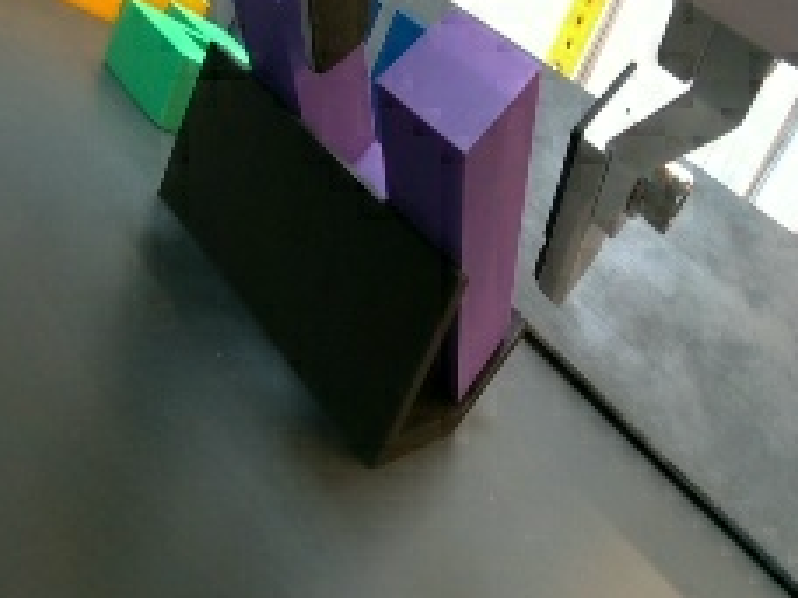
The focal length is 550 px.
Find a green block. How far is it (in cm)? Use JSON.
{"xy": [155, 61], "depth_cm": 26.6}
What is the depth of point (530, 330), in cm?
37.2
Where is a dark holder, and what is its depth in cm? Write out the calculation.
Position in the image: (344, 285)
Edge pixels: (261, 318), (372, 196)
Size in the image = sqrt((372 - 261)**2 + (318 - 196)**2) = 165 px
Actual size ~ 5.0 cm
Distance from the camera = focal length * actual size / size in the image = 550 * 5.0 / 165 = 16.7 cm
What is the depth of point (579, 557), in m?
0.186
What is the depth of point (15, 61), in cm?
22.3
